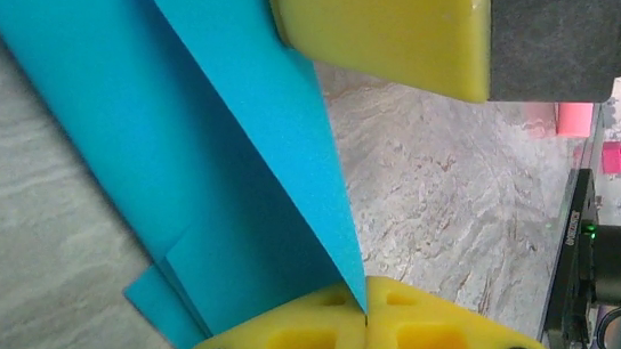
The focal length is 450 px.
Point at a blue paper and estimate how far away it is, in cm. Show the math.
Location: (161, 141)
Opposite edges: (69, 133), (265, 35)
Span in the image = √((265 − 69)² + (133 − 35)²) = 219 px
Physical span ≈ 3.6 cm
Depth = focal length × physical span ÷ span in the image = 450 × 3.6 ÷ 219 = 7.4 cm
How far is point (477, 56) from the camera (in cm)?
7.5
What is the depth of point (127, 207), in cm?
6.5
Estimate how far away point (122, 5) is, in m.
0.07
